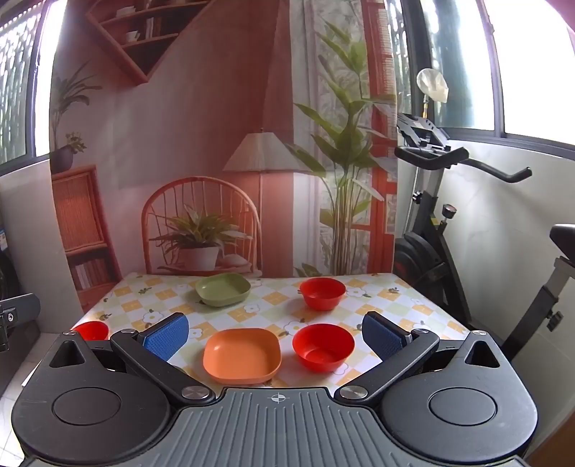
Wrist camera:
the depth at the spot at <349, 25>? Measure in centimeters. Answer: 66.7 centimeters
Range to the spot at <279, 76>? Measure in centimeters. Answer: 71.6 centimeters
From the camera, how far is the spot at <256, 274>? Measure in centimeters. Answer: 97.0 centimeters
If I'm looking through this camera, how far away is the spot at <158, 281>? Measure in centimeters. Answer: 81.3 centimeters
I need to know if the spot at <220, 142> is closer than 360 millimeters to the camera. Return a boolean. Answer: false
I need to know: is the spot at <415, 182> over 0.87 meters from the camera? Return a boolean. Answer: true
